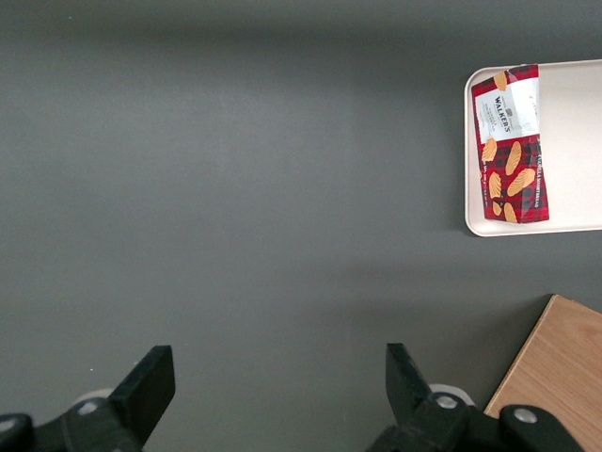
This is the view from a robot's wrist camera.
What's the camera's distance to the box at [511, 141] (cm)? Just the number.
51.6
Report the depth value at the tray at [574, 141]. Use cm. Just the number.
58.3
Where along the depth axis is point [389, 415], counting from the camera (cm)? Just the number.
65.6
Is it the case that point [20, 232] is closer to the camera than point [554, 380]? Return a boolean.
False
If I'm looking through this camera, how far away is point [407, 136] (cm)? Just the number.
58.7
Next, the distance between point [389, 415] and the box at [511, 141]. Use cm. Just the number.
50.2
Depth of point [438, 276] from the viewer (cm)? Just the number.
61.8
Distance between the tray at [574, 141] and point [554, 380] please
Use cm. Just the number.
37.4
